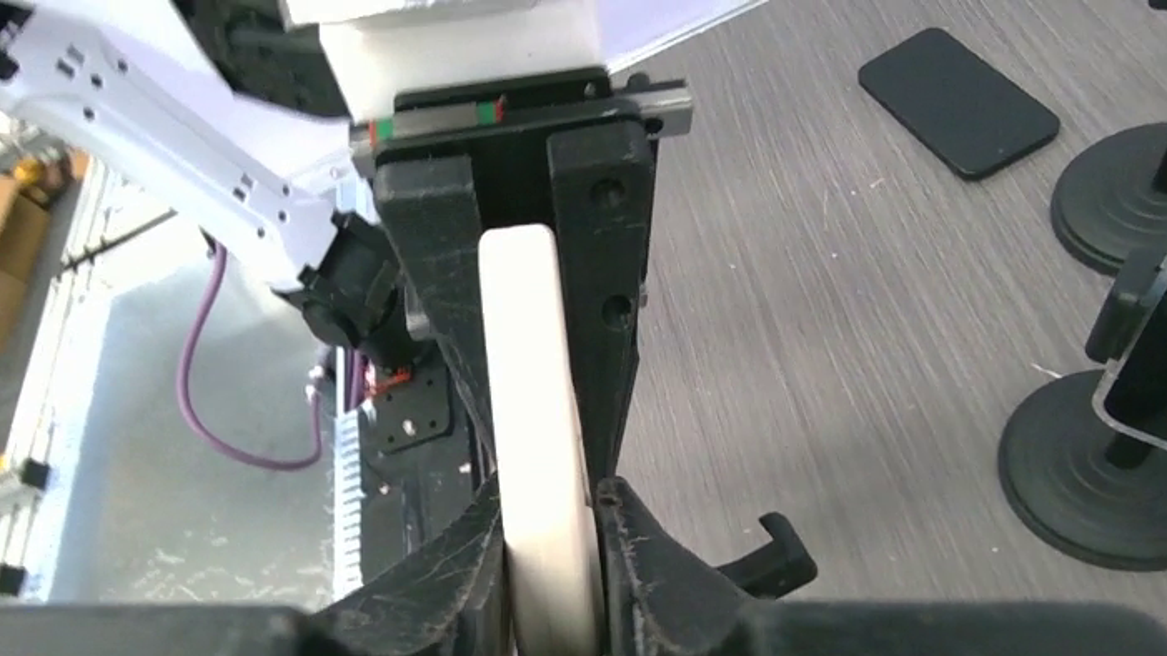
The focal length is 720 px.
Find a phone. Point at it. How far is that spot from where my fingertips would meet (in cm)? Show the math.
Where the fingertips would meet: at (558, 483), depth ~ 14.9 cm
Phone: at (973, 117), depth ~ 51.1 cm
Ahead = object depth - fingertip depth = 51.1 - 14.9 = 36.2 cm
Right of the fingertips ~ 28.9 cm
Down from the fingertips ~ -22.0 cm
Distance = sqrt(ahead**2 + right**2 + down**2) = sqrt(36.2**2 + 28.9**2 + (-22.0)**2) = 51.3 cm
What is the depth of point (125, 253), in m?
0.907
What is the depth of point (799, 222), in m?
0.539
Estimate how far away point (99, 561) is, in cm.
67.9
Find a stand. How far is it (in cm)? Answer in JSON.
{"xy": [1116, 500], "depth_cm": 37.0}
